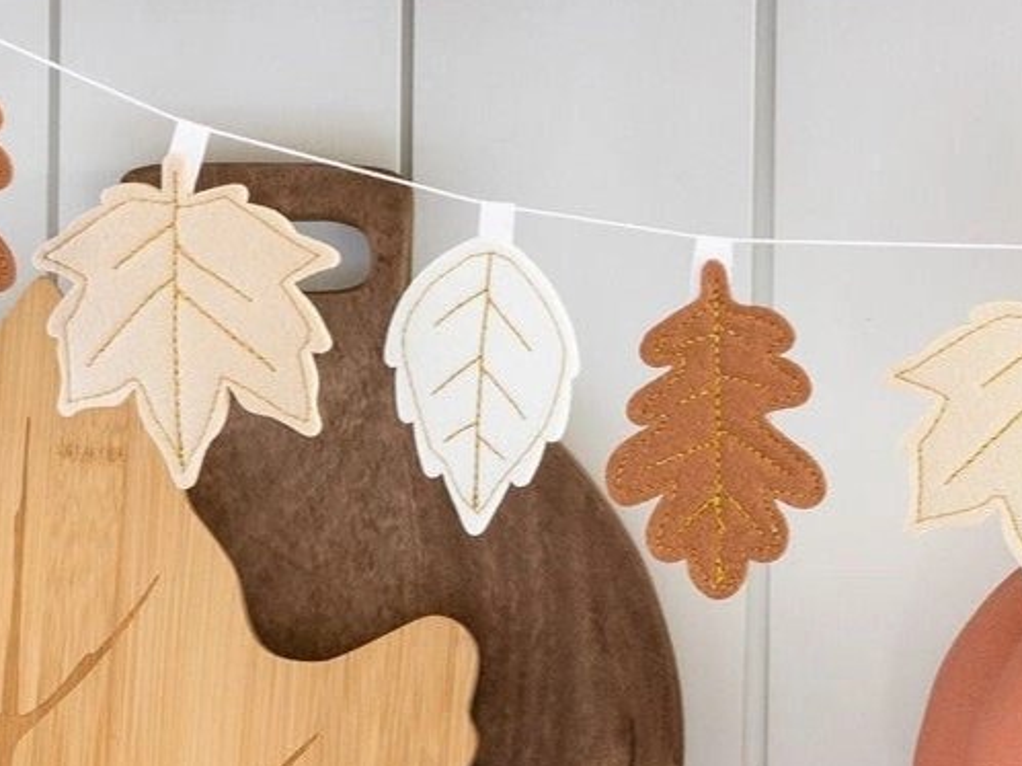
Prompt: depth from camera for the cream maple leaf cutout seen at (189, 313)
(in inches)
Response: 49.3 inches.

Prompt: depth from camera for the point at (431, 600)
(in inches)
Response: 54.4 inches.

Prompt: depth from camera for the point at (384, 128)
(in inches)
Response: 54.5 inches.

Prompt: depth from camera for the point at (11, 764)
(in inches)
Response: 54.1 inches.

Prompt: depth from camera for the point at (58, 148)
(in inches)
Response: 54.7 inches.

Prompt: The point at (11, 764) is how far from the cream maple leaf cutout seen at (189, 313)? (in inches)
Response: 7.5 inches.

